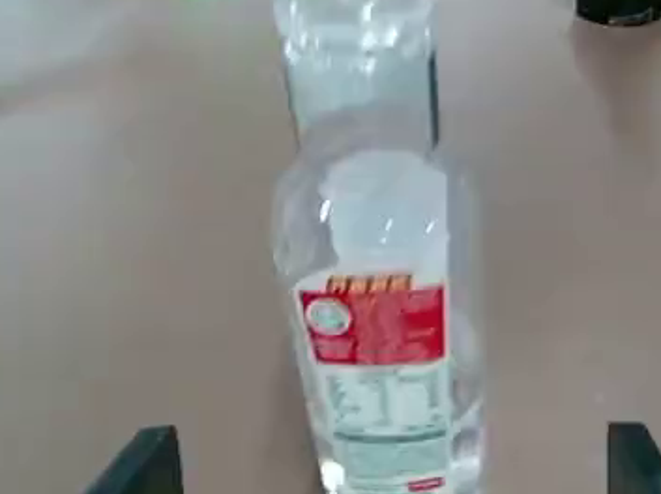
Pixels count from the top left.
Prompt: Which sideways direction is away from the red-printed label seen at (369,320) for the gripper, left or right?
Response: right

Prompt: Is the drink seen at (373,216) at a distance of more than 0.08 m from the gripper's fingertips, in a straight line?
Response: Nope

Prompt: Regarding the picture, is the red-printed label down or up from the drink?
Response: down

